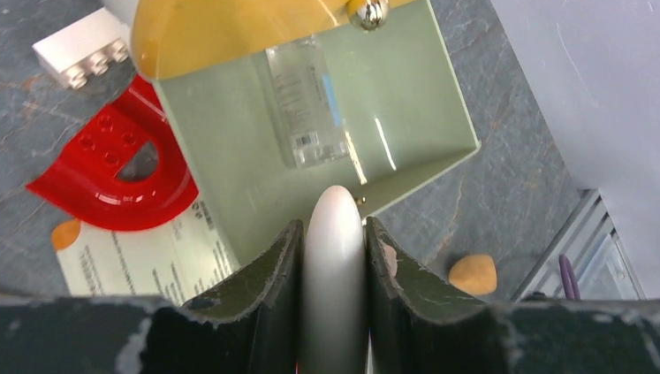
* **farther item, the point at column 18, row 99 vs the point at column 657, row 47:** point at column 657, row 47
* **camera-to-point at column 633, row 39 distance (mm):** 424
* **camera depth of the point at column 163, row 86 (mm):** 187
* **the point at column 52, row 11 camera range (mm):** 246
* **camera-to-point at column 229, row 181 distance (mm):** 253
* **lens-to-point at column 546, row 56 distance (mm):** 505
